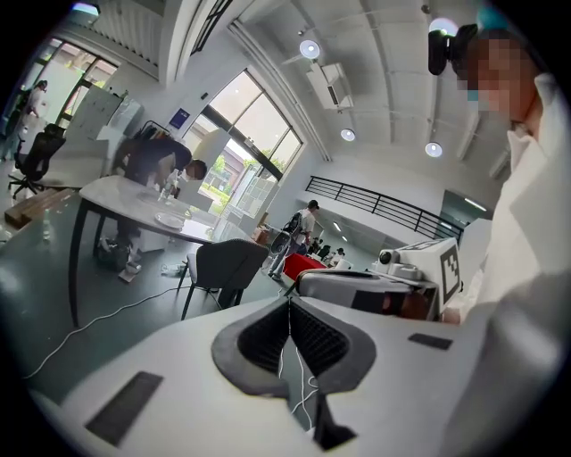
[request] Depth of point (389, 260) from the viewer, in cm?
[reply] About 14.7 cm
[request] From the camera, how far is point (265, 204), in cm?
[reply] About 372.2 cm
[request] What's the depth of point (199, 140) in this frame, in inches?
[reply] About 115.7 in
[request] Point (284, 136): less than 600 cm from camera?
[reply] Yep
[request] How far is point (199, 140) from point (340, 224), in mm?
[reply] About 6038 mm
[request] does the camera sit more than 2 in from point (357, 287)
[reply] Yep
